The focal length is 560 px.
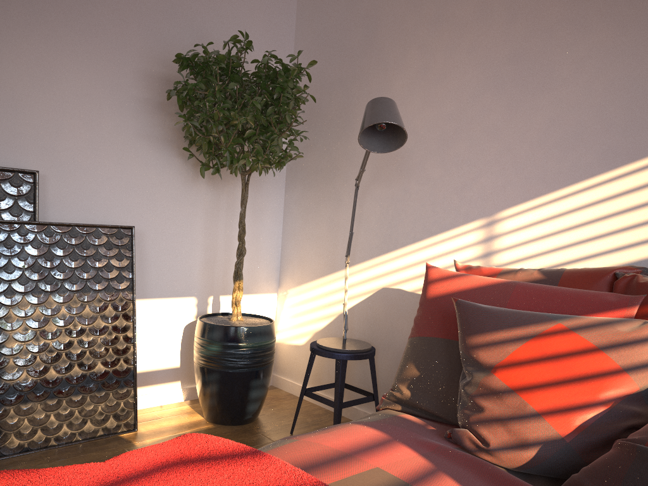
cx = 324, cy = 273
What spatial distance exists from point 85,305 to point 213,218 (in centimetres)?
93

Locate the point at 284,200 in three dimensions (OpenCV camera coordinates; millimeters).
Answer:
(-256, -475, 3620)

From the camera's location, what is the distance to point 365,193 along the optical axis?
310 cm

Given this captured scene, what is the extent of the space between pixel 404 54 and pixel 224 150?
3.45 ft

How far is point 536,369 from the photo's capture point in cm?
153

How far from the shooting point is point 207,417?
298 cm

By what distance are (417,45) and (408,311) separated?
1347 mm

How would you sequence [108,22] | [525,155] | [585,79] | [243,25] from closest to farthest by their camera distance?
[585,79]
[525,155]
[108,22]
[243,25]

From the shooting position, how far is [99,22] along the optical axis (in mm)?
2730

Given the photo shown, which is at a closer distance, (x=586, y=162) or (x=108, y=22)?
(x=586, y=162)

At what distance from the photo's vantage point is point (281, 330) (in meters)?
3.65

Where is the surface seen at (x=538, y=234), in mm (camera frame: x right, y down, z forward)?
(906, -166, 2364)

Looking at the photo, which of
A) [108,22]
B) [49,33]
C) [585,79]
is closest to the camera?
[585,79]

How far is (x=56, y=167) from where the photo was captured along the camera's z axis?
2.68 m

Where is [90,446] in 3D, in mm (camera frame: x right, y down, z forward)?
(-1076, 795, 2580)

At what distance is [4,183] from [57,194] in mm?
263

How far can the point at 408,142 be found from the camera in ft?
9.42

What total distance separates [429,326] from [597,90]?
1159 millimetres

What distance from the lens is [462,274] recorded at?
205cm

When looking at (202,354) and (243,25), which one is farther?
(243,25)

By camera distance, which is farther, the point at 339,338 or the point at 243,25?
the point at 243,25

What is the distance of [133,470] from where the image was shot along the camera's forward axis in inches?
44.5

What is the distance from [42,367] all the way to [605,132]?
2.56 meters
